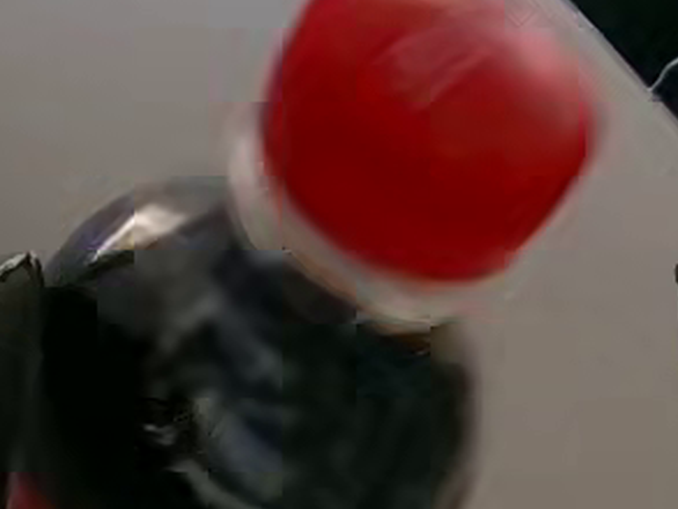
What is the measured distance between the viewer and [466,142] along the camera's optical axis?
0.068m

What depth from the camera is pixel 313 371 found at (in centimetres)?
8.7

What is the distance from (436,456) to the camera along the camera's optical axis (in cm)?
10.2

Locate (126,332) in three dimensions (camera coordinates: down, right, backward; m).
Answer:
(0.008, -0.021, -0.089)

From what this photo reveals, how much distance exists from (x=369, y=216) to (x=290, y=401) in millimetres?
24

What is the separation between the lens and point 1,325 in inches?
3.25

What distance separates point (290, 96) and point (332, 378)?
0.029 metres

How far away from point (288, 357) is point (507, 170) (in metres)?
0.029

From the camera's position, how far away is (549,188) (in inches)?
2.91

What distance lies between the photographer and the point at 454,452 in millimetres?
104

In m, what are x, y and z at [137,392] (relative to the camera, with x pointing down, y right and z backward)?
(0.013, -0.019, -0.087)

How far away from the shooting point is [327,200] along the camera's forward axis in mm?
72

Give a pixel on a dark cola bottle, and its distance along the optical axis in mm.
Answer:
[237, 468], 89 mm

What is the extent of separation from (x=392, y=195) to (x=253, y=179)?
1.5 cm

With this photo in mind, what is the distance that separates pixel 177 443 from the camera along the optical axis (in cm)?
8.6
